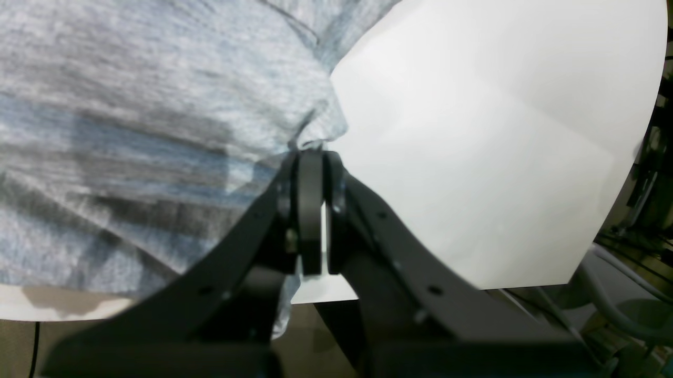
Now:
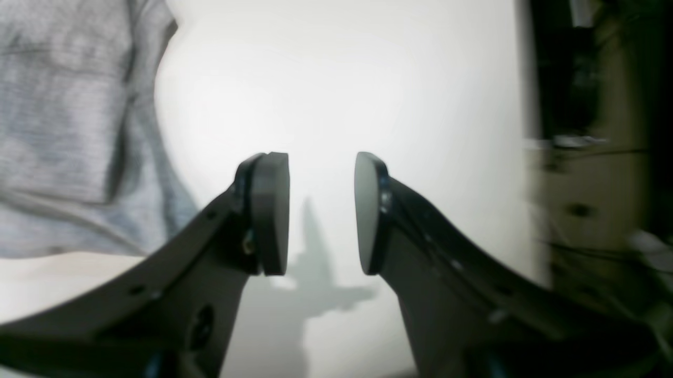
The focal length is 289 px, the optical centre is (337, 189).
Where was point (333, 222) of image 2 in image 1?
[477, 49]
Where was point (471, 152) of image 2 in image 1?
[630, 35]
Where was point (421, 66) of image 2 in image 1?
out of view
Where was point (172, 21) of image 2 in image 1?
out of view
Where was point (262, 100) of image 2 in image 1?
out of view
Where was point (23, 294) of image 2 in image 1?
out of view
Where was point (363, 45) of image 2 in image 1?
out of view
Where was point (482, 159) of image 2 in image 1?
[632, 52]
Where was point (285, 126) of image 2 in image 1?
out of view
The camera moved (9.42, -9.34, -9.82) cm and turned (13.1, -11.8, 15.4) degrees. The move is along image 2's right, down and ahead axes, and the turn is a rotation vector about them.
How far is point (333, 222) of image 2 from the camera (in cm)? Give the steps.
Same point in image 1: (477, 49)
Lens distortion: small
Without the rotation = (477, 49) rotated by (-13.1, 11.8, -15.4) degrees = (504, 73)
Disparity in x = 504 − 333 = 171 px
Pixels from centre = 504 − 337 = 167 px
Depth = (focal length × move right − pixels from centre × move ahead) ÷ disparity = (289 × 9.42 − 167 × (-9.82)) ÷ 171 = (2722.38 − (-1639.94)) ÷ 171 = 4362.32 ÷ 171 = 25.5 cm
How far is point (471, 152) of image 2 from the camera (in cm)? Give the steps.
Same point in image 1: (630, 35)
Lens distortion: too large to triangulate
Estimated depth ≈ 29.3 cm
